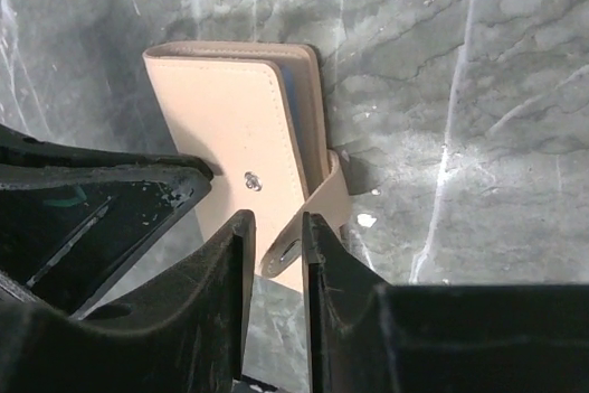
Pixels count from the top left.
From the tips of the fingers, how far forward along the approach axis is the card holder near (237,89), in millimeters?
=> 47 millimeters
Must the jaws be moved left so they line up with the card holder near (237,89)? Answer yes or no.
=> yes
